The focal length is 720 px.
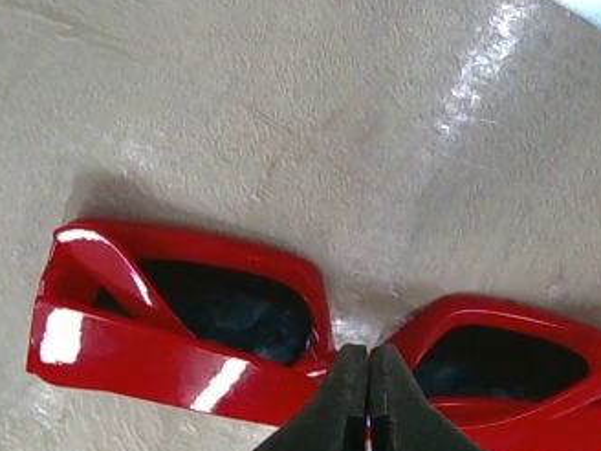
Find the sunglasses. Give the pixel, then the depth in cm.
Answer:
(189,329), 15.6 cm

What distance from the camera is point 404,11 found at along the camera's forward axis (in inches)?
5.46

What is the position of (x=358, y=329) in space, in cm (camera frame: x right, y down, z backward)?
(1.4, 2.6, -17.6)

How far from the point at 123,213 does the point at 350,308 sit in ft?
0.185

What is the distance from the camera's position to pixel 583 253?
16.8 centimetres

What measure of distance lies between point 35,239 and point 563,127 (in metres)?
0.115

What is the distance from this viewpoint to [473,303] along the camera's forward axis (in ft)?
0.560

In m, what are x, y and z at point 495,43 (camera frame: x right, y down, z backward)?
(0.039, -0.036, -0.142)

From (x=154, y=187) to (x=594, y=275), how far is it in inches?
4.18

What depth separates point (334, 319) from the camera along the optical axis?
0.174 metres

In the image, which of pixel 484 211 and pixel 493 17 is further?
pixel 484 211

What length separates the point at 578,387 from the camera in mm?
165

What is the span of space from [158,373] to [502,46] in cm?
9.6

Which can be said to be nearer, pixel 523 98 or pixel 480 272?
pixel 523 98

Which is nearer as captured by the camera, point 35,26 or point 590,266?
point 35,26

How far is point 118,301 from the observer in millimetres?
150

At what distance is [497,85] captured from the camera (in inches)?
5.77

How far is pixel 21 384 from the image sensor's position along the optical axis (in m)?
0.178
